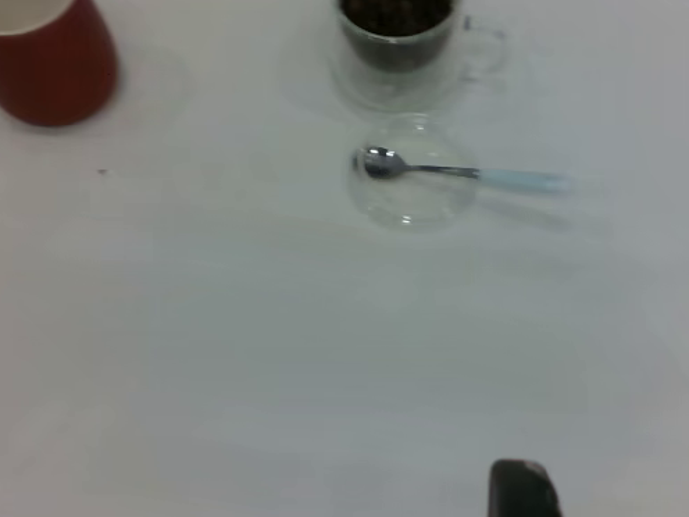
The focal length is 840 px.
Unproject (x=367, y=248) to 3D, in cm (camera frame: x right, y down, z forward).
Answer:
(1.5, -0.7, 54.8)

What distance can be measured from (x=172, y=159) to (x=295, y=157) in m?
0.084

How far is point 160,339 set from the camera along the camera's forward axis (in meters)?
0.521

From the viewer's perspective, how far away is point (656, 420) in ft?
1.585

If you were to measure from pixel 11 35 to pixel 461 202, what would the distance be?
30.0 cm

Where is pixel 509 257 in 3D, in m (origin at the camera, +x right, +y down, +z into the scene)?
(0.106, 0.000, 0.541)

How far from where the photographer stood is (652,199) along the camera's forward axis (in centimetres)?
55.9

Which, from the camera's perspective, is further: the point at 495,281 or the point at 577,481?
the point at 495,281

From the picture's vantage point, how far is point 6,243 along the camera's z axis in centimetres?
56.0

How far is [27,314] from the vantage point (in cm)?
53.3

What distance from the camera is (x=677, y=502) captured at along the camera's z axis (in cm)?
45.9

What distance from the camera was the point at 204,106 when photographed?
2.011 ft

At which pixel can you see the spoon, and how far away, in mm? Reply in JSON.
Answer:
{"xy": [459, 171], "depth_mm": 574}

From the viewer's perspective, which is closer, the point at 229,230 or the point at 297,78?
the point at 229,230

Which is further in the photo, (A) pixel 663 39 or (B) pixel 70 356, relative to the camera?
(A) pixel 663 39

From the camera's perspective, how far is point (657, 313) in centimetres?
51.7

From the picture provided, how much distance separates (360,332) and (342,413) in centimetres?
5.3

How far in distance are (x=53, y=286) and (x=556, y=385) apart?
31.8 centimetres
